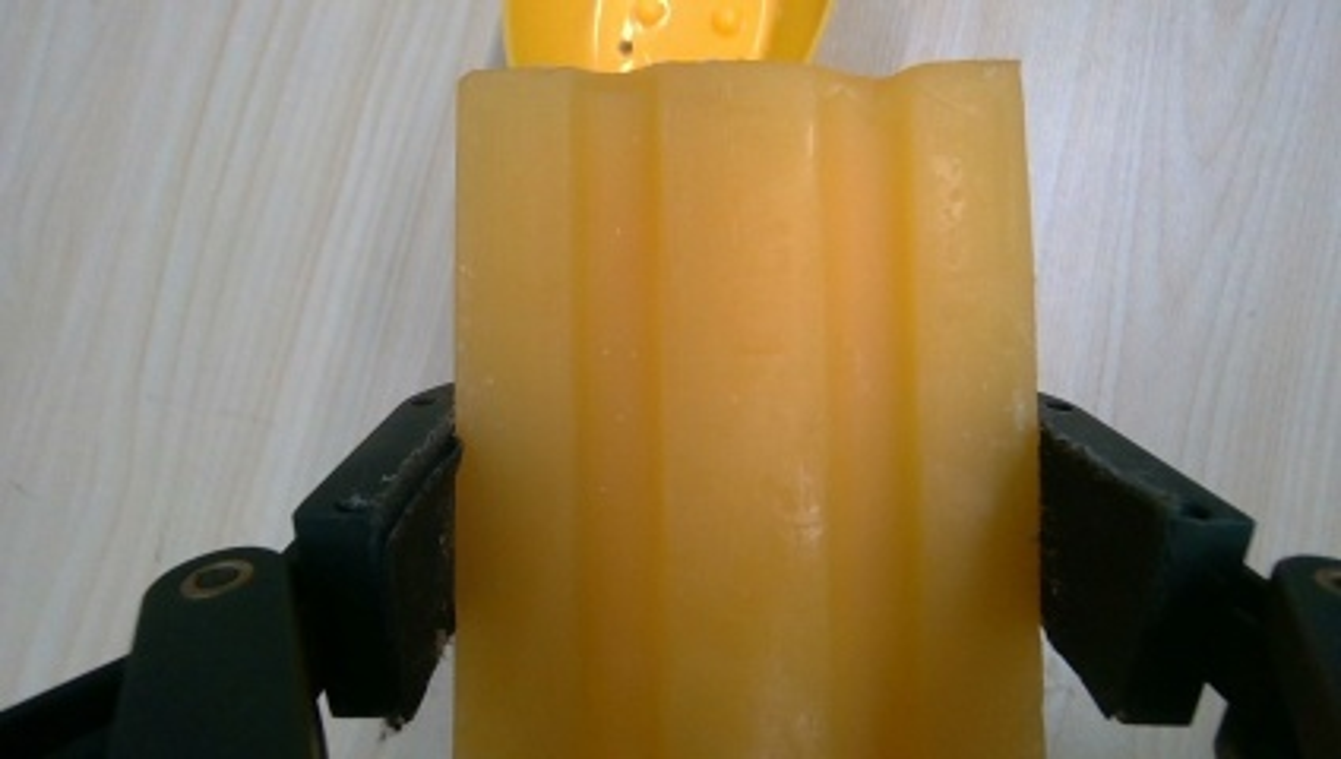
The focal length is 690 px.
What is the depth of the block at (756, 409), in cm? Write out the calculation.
Physical size: about 6.7 cm
Opposite edges: (457, 409), (1035, 409)
Size in the image = 1035 - 457 = 578 px
Distance from the camera = focal length * physical size / size in the image = 690 * 6.7 / 578 = 8.0 cm
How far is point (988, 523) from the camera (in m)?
0.08
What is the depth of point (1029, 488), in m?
0.08
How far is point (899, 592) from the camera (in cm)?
7.9
